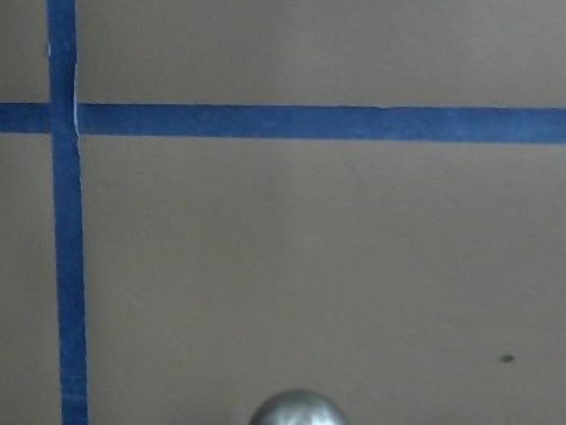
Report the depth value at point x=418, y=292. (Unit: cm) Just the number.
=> 19.2
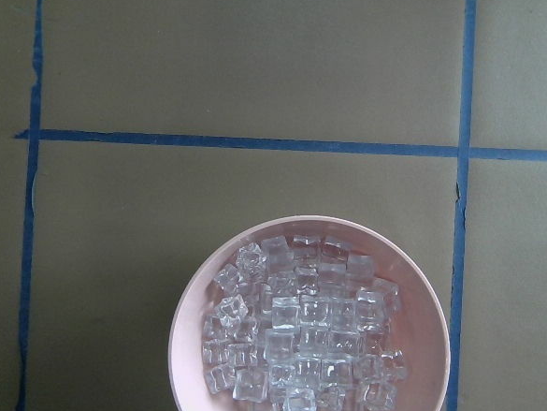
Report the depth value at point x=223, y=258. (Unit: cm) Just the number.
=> 33.3
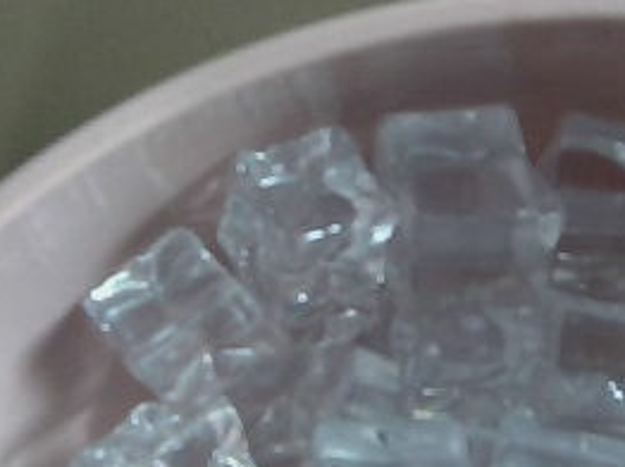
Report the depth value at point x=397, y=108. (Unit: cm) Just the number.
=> 14.5
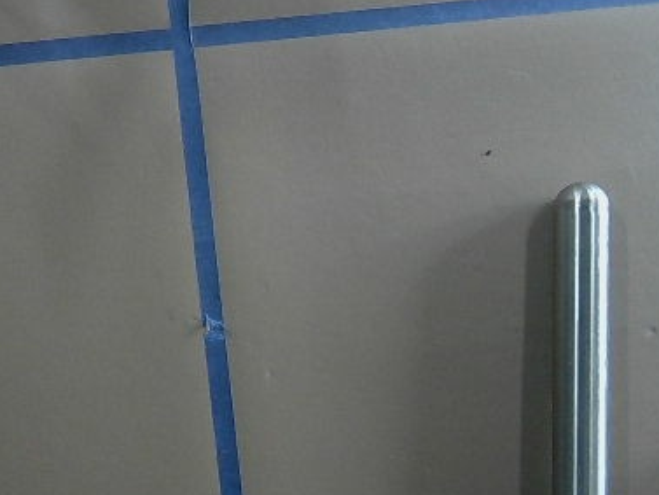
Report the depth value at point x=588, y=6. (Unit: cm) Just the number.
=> 38.3
